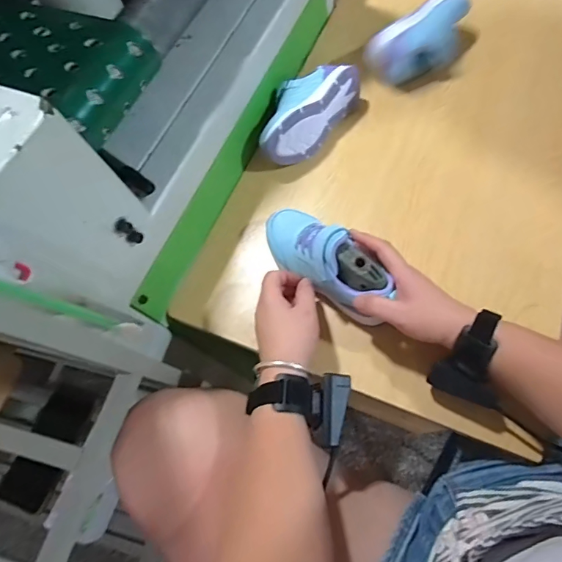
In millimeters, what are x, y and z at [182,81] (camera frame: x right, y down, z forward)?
(-129, -268, 544)

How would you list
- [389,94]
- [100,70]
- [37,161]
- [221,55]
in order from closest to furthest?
1. [37,161]
2. [100,70]
3. [221,55]
4. [389,94]

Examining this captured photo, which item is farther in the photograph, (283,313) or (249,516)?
(283,313)

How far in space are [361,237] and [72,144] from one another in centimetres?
29.8

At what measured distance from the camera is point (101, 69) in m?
0.404

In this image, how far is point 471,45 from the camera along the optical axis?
65.1 cm

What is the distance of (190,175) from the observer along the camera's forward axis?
50.8 centimetres

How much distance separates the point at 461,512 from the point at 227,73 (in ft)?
1.852

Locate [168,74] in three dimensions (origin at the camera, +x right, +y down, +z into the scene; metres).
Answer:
(-0.149, -0.281, 0.551)

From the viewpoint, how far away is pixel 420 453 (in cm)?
113.8

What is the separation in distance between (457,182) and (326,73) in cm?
25.7

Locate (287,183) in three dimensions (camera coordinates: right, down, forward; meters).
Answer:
(0.012, -0.149, 0.610)

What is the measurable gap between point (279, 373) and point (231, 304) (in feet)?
0.546

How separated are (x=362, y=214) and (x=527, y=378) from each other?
298mm

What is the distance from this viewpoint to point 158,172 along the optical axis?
1.607 ft

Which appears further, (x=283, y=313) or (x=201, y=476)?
(x=283, y=313)

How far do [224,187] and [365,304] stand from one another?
10.91 inches

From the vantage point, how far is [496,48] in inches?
25.58

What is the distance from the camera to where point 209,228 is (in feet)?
1.947

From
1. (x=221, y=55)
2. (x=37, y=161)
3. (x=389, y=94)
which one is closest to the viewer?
(x=37, y=161)

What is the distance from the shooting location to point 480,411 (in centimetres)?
45.5

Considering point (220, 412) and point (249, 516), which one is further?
point (220, 412)

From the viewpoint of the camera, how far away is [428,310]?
43.3 centimetres
